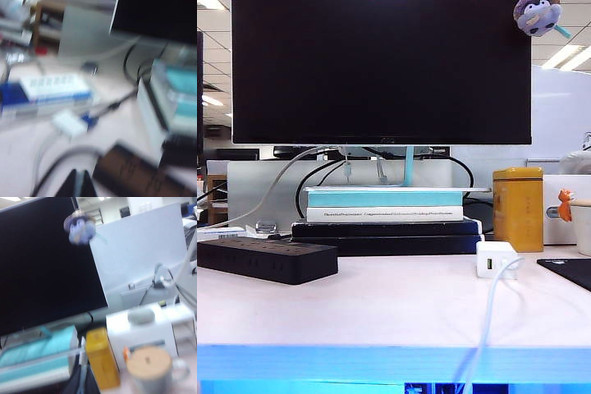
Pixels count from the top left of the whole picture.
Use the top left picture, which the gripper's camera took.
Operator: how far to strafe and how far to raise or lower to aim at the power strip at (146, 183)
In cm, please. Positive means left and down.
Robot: -6.5, 23.7
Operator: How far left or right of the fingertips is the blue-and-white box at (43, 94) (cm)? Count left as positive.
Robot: 11.9
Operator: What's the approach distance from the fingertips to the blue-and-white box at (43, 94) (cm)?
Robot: 37.0
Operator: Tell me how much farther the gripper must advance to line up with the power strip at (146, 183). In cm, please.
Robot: 17.8
